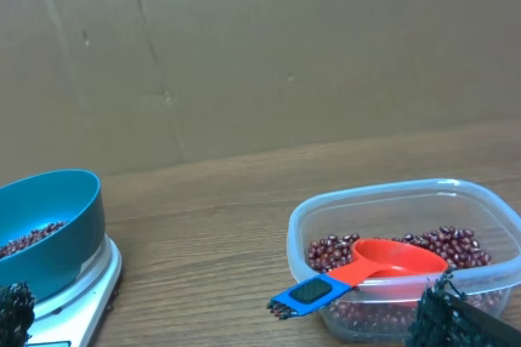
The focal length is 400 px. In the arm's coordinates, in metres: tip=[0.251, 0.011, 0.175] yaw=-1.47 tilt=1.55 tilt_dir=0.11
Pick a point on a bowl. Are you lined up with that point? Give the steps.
Bowl: pixel (55, 195)
Spot straight below the gripper: below the image
Offset right in the image: about -0.224 m
Offset up in the image: about 0.313 m
Image right, in the arm's axes = (cos(yaw), sin(yaw)) = (cos(-1.47), sin(-1.47)) = (0.101, -0.995)
Image up, in the arm's axes = (-sin(yaw), cos(yaw)) = (0.995, 0.101)
Move = offset right * image right + offset up * image up = -0.224 * (0.101, -0.995) + 0.313 * (0.995, 0.101) = (0.289, 0.254) m
Target = tip + move = (0.251, 0.011) + (0.289, 0.254) = (0.540, 0.265) m
Distance to move = sqrt(0.289^2 + 0.254^2) = 0.385 m
Lined up (within 0.02 m)? 0.385 >= 0.02, so no
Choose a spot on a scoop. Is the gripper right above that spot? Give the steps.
Scoop: pixel (384, 259)
Spot straight below the gripper: below the image
Offset right in the image: about 0.087 m
Offset up in the image: about 0.155 m
Image right, in the arm's axes = (cos(yaw), sin(yaw)) = (cos(-1.47), sin(-1.47)) = (0.101, -0.995)
Image up, in the arm's axes = (-sin(yaw), cos(yaw)) = (0.995, 0.101)
Move = offset right * image right + offset up * image up = 0.087 * (0.101, -0.995) + 0.155 * (0.995, 0.101) = (0.163, -0.071) m
Target = tip + move = (0.251, 0.011) + (0.163, -0.071) = (0.414, -0.060) m
Distance to move = sqrt(0.163^2 + (-0.071)^2) = 0.178 m
Lined up (within 0.02 m)? 0.178 >= 0.02, so no
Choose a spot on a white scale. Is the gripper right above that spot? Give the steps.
White scale: pixel (68, 314)
Spot straight below the gripper: below the image
Offset right in the image: about -0.178 m
Offset up in the image: about 0.184 m
Image right, in the arm's axes = (cos(yaw), sin(yaw)) = (cos(-1.47), sin(-1.47)) = (0.101, -0.995)
Image up, in the arm's axes = (-sin(yaw), cos(yaw)) = (0.995, 0.101)
Move = offset right * image right + offset up * image up = -0.178 * (0.101, -0.995) + 0.184 * (0.995, 0.101) = (0.165, 0.196) m
Target = tip + move = (0.251, 0.011) + (0.165, 0.196) = (0.416, 0.207) m
Distance to move = sqrt(0.165^2 + 0.196^2) = 0.256 m
Lined up (within 0.02 m)? 0.256 >= 0.02, so no
